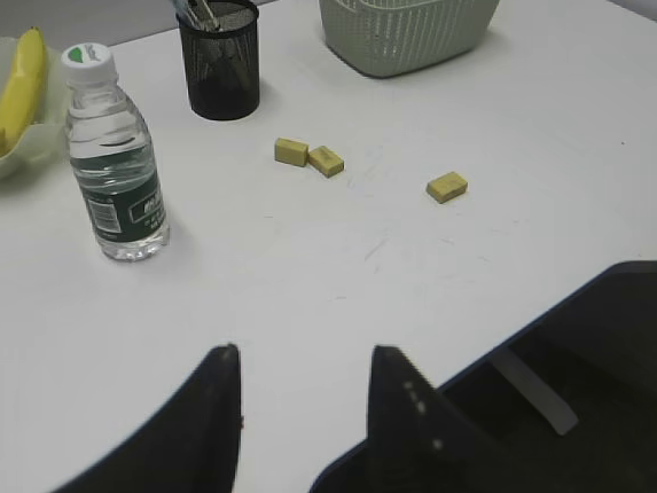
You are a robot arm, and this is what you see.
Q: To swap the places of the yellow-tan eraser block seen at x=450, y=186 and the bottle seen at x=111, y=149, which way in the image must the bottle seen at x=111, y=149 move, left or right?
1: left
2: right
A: 2
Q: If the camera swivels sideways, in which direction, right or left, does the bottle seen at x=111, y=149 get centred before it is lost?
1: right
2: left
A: 2
